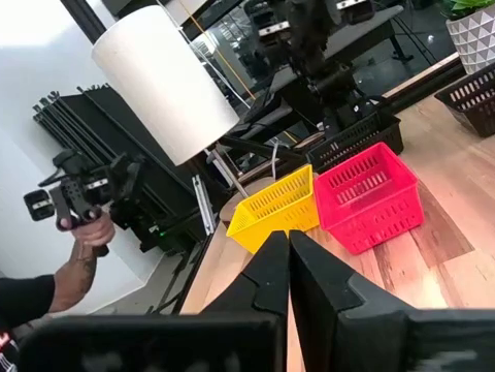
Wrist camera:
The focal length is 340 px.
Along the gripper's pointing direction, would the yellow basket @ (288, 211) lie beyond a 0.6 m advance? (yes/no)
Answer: No.
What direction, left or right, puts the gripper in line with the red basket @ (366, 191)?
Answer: right
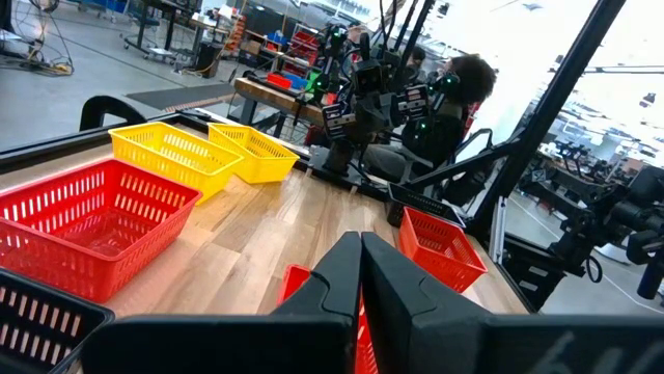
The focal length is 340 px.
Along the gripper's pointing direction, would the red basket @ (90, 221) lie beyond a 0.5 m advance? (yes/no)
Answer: No.
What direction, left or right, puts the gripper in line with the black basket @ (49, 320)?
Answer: left
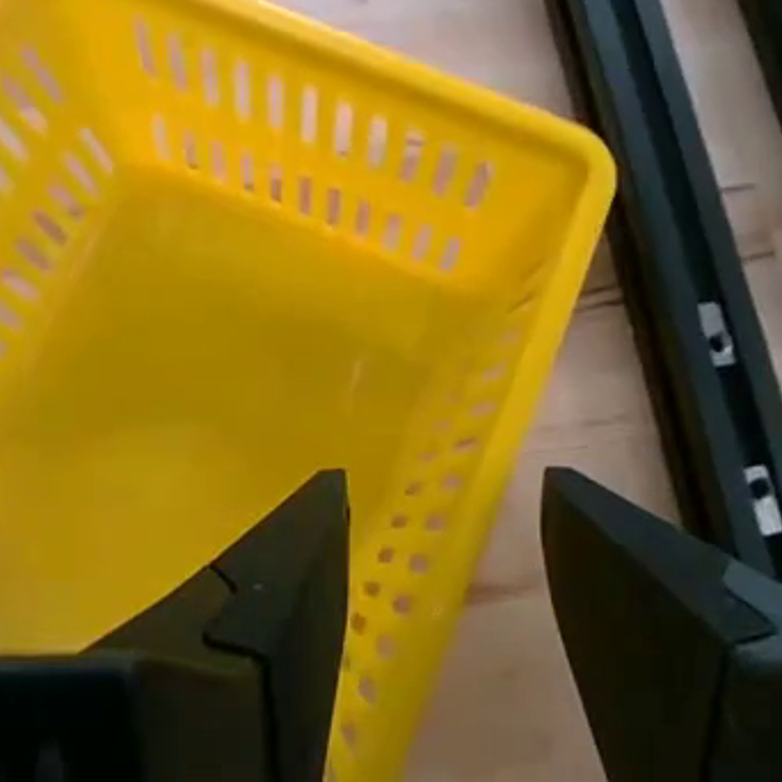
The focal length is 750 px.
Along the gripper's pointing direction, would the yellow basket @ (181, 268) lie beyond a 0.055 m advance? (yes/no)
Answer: Yes.
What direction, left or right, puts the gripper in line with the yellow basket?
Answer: left
